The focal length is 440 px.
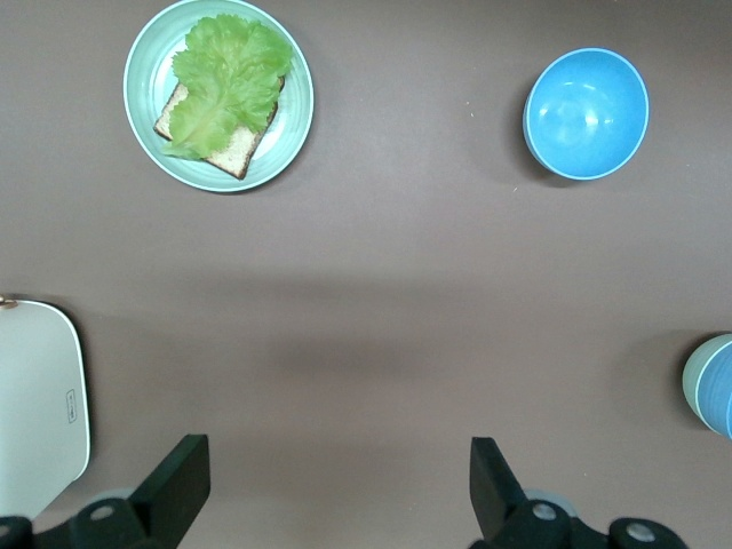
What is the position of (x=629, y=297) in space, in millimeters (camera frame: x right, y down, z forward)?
(330, 23, 559)

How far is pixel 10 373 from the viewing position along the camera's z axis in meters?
0.413

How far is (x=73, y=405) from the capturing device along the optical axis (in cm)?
51.1

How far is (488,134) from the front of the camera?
0.512 meters

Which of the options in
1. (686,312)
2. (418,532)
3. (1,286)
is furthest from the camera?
(418,532)

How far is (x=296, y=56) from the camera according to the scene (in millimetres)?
470

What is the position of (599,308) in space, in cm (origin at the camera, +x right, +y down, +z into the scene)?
(29.2, 3.7, 55.9)

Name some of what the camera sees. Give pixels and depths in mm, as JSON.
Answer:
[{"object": "pale-green plate", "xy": [142, 88], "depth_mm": 479}, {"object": "lone blue bowl", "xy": [587, 111], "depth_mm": 511}]

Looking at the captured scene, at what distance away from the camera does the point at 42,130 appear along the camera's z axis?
48.6cm

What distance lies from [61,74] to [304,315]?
37.3cm

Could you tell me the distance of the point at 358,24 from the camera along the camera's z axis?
0.481 m

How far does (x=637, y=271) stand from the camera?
0.552m

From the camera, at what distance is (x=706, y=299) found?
0.564 m

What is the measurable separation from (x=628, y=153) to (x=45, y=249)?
0.676 m

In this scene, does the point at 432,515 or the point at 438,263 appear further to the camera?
the point at 432,515

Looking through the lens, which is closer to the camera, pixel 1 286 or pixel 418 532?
pixel 1 286

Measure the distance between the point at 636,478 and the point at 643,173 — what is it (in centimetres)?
41.3

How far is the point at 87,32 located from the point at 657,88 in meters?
0.637
